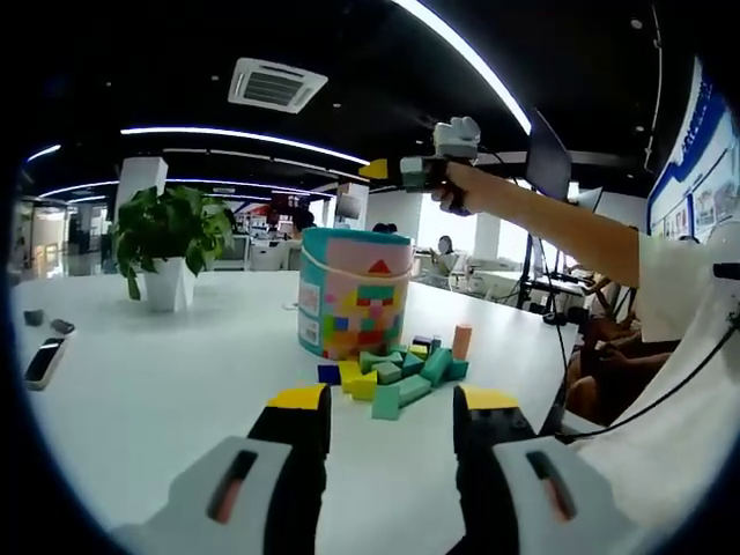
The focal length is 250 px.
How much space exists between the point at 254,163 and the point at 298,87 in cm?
395.0

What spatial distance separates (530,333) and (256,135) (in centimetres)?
431.6

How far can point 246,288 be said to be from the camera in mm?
730

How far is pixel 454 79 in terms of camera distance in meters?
1.987

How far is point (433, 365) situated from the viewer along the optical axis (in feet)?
1.065

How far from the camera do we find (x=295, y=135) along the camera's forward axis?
3708mm

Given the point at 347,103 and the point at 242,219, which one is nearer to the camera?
the point at 347,103

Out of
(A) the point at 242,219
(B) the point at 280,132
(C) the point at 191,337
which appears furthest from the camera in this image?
(A) the point at 242,219

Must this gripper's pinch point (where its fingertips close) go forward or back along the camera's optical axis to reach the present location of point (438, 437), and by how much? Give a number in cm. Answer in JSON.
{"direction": "forward", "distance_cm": 9.2}

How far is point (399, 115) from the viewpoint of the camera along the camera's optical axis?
3.053 metres

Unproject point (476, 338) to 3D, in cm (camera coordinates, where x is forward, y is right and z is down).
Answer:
(52.2, 20.7, 13.1)

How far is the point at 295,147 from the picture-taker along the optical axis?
434.1cm

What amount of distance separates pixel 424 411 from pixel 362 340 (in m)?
0.148

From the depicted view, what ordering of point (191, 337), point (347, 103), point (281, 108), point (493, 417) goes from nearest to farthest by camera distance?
1. point (493, 417)
2. point (191, 337)
3. point (281, 108)
4. point (347, 103)

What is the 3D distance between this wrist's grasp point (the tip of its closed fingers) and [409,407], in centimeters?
18.0

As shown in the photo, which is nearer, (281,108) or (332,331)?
(332,331)

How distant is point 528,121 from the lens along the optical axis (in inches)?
78.61

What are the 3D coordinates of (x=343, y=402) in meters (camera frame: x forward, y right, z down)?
(0.264, -0.051, 0.147)

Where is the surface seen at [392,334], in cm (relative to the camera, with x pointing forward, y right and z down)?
(39.5, 1.0, 8.8)

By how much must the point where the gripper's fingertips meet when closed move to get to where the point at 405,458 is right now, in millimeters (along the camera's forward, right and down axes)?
(61, 20, 117)

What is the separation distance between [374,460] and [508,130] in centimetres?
417.3

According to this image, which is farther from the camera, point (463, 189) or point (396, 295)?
point (396, 295)

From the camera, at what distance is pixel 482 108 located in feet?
8.189

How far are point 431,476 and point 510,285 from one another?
2.290 metres

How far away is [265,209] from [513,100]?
18.360ft

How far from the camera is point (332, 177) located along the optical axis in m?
6.047

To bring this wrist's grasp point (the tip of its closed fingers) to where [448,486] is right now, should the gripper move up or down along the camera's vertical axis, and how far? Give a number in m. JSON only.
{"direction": "down", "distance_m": 0.126}
